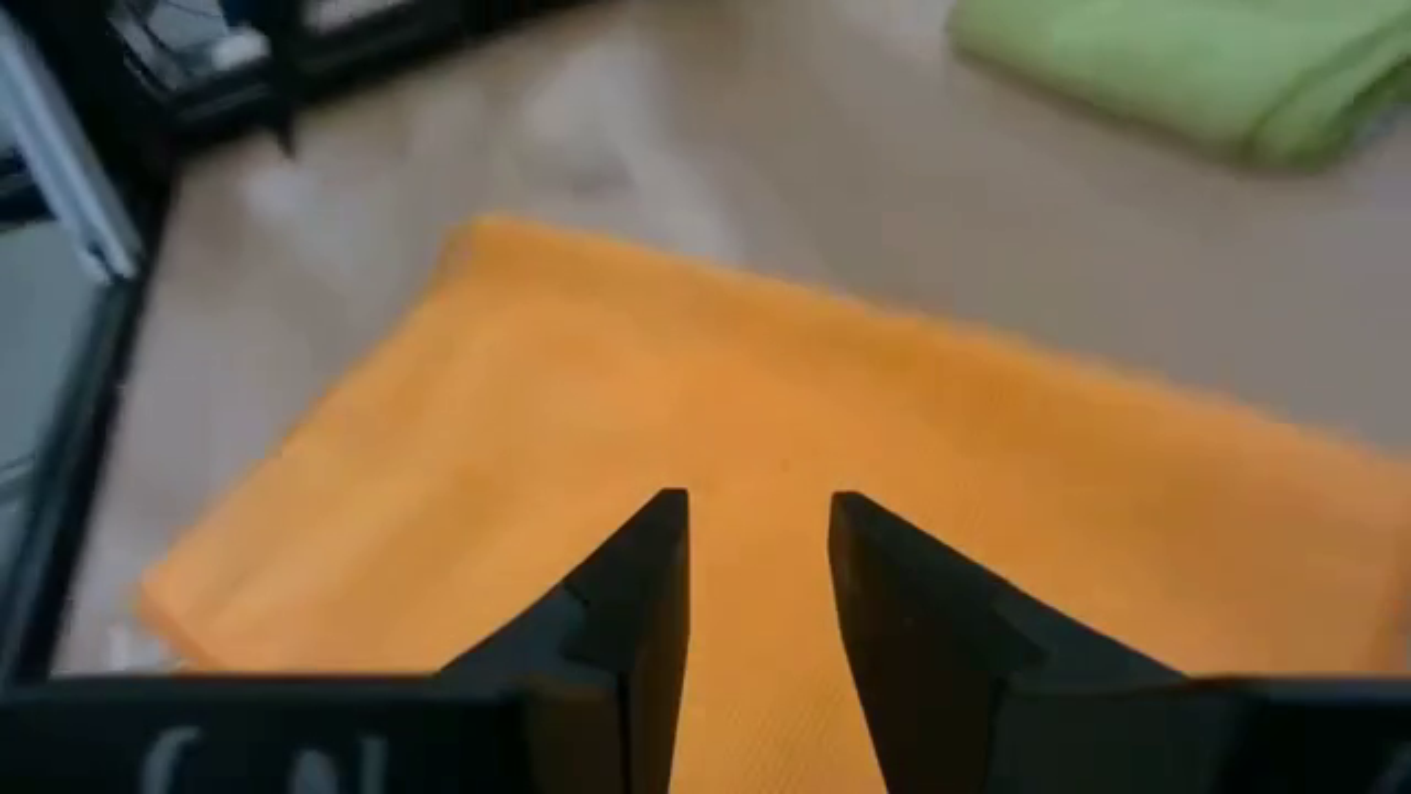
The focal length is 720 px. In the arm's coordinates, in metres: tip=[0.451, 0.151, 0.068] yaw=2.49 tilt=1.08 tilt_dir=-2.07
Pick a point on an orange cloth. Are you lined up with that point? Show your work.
Orange cloth: pixel (605, 371)
Going straight down, the gripper lands at: (838, 686)
Error right in the picture ~ -0.066 m
Error up in the picture ~ 0.110 m
Picture right, in the arm's axes = (cos(yaw), sin(yaw)) = (cos(2.49), sin(2.49)) = (-0.795, 0.606)
Picture up, in the arm's axes = (-sin(yaw), cos(yaw)) = (-0.606, -0.795)
Move = error right * picture right + error up * picture up = -0.066 * (-0.795, 0.606) + 0.110 * (-0.606, -0.795) = (-0.014, -0.127) m
Goal = tip + move = (0.451, 0.151) + (-0.014, -0.127) = (0.437, 0.024) m
Length of the move = sqrt((-0.014)**2 + (-0.127)**2) = 0.128 m
Lined up (within 0.02 m)? 0.128 >= 0.02, so no
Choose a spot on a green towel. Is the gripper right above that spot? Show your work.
Green towel: pixel (1266, 76)
Going straight down, the gripper lands at: (838, 686)
Error right in the picture ~ 0.173 m
Error up in the picture ~ 0.187 m
Picture right, in the arm's axes = (cos(yaw), sin(yaw)) = (cos(2.49), sin(2.49)) = (-0.795, 0.606)
Picture up, in the arm's axes = (-sin(yaw), cos(yaw)) = (-0.606, -0.795)
Move = error right * picture right + error up * picture up = 0.173 * (-0.795, 0.606) + 0.187 * (-0.606, -0.795) = (-0.251, -0.044) m
Goal = tip + move = (0.451, 0.151) + (-0.251, -0.044) = (0.200, 0.107) m
Length of the move = sqrt((-0.251)**2 + (-0.044)**2) = 0.255 m
Lined up (within 0.02 m)? 0.255 >= 0.02, so no
